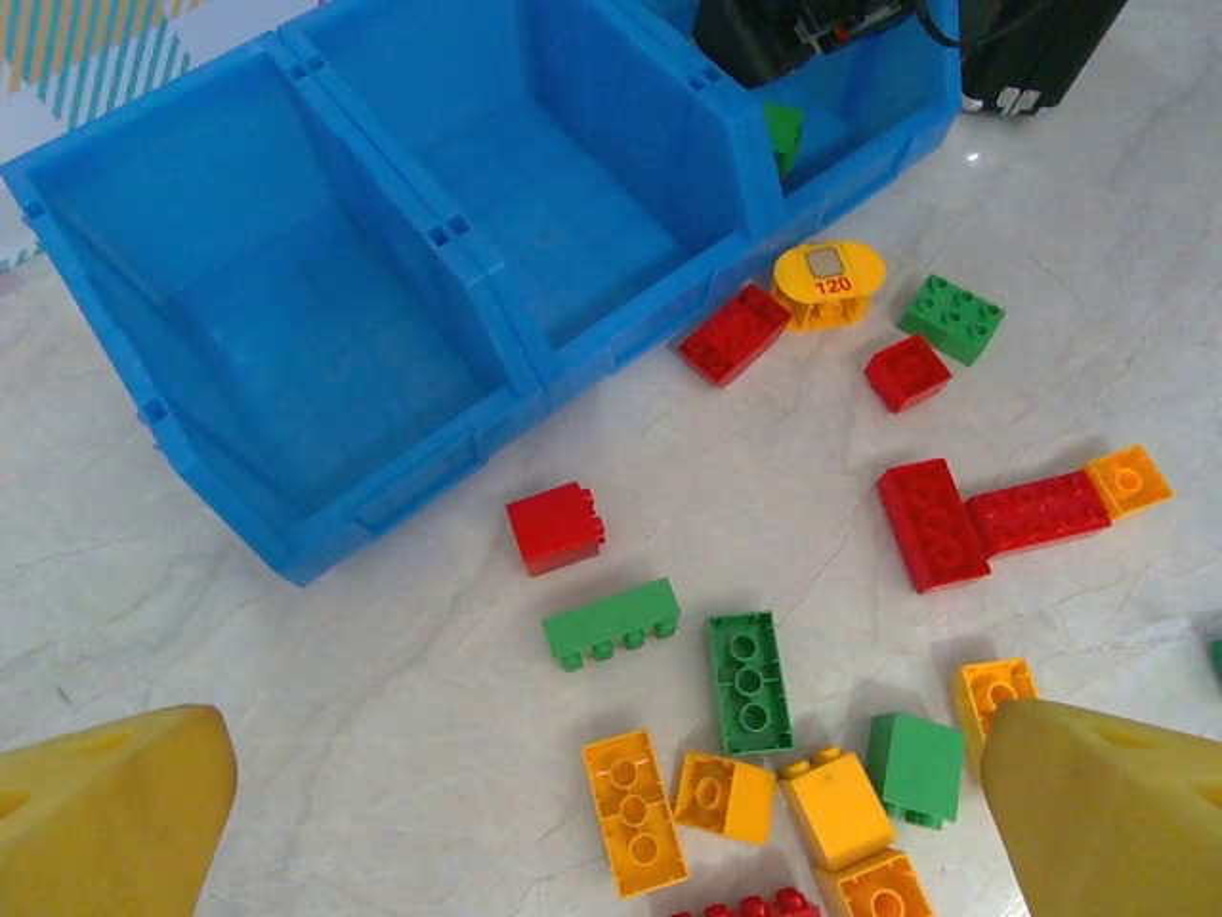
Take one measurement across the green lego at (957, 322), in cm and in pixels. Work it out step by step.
Real size ≈ 4.6 cm
Opposite edges: (916, 300), (990, 340)
Size in the image = √((990 − 916)² + (340 − 300)²) = 84 px
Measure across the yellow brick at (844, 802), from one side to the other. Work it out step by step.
Real size ≈ 3.5 cm
Opposite edges: (799, 825), (873, 789)
Size in the image = √((873 − 799)² + (825 − 789)²) = 82 px
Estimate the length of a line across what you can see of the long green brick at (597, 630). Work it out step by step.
Real size ≈ 6.2 cm
Opposite edges: (551, 647), (677, 603)
Size in the image = √((677 − 551)² + (647 − 603)²) = 133 px
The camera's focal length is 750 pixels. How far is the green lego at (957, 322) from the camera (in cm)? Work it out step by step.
Distance = focal length × real size ÷ size in the image = 750 × 4.6 ÷ 84 = 41.1 cm
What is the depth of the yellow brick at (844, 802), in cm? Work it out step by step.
Distance = focal length × real size ÷ size in the image = 750 × 3.5 ÷ 82 = 32.0 cm
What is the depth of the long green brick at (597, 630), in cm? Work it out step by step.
Distance = focal length × real size ÷ size in the image = 750 × 6.2 ÷ 133 = 35.0 cm
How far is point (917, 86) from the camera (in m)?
0.439
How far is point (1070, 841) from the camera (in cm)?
7.8
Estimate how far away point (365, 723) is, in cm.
36.6
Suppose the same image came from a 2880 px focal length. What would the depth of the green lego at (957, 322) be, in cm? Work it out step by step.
Distance = focal length × real size ÷ size in the image = 2880 × 4.6 ÷ 84 = 157.7 cm
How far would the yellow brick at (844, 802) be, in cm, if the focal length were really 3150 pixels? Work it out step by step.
Distance = focal length × real size ÷ size in the image = 3150 × 3.5 ÷ 82 = 134.5 cm
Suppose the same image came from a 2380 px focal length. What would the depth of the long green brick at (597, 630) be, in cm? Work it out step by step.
Distance = focal length × real size ÷ size in the image = 2380 × 6.2 ÷ 133 = 110.9 cm
